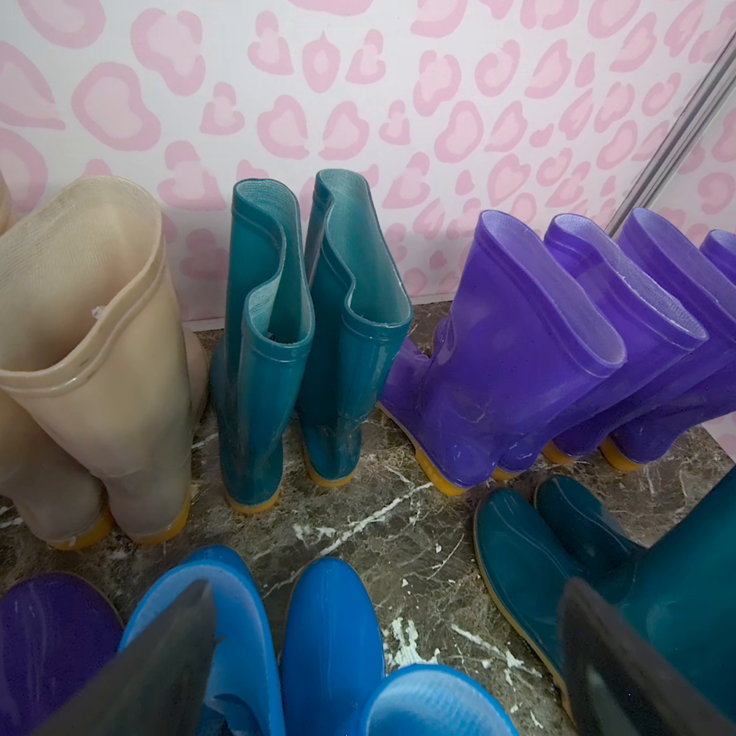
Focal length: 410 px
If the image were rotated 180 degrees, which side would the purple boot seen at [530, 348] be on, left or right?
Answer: Left
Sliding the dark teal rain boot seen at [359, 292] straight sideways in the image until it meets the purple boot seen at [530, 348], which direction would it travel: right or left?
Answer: Right
